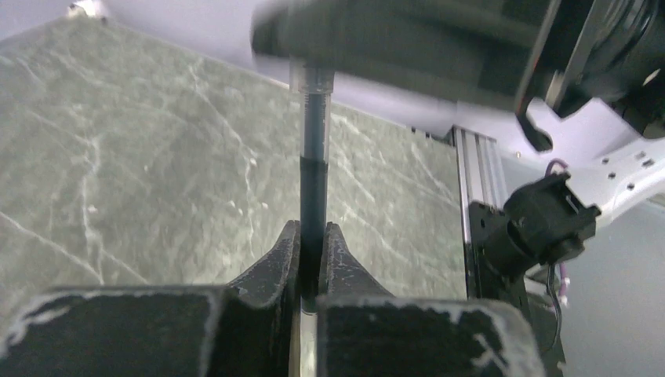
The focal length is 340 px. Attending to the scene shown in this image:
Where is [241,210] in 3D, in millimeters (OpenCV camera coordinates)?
(-112, 25, 418)

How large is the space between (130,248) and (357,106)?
0.46 meters

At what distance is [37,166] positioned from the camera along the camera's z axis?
381mm

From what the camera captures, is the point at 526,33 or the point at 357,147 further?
the point at 357,147

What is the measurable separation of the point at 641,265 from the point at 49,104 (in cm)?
92.7

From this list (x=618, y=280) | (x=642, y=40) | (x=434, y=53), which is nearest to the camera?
(x=434, y=53)

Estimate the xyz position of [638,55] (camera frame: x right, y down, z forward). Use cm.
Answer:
(14.7, -6.5, 16.1)

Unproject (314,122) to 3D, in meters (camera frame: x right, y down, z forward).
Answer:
(-0.006, -0.024, 0.119)

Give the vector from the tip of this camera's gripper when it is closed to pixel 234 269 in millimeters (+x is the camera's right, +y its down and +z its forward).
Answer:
(-100, 68, 220)

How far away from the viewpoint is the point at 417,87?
0.10 metres

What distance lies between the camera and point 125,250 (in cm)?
35.0

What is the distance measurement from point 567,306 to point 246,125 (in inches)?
20.58

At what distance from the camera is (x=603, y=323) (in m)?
0.46

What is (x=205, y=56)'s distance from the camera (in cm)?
59.9

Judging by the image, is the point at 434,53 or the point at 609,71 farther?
the point at 609,71

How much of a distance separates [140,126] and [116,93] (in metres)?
0.08

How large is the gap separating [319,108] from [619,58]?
0.15 meters

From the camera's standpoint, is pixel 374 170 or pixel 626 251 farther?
pixel 626 251

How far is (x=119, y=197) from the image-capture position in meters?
0.39

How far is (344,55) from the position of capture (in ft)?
0.29

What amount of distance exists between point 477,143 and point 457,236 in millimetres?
247

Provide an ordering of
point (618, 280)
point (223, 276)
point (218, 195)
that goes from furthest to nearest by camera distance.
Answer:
point (618, 280) → point (218, 195) → point (223, 276)

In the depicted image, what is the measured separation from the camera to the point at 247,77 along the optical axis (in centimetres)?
59.3

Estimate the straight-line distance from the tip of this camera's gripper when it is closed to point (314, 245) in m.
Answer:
0.03

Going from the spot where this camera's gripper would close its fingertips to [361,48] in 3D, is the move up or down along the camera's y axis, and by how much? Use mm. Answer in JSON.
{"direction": "up", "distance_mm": 55}

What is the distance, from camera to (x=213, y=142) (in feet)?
1.56

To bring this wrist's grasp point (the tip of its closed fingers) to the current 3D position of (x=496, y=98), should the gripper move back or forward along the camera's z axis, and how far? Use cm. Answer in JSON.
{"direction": "back", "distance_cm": 4.3}
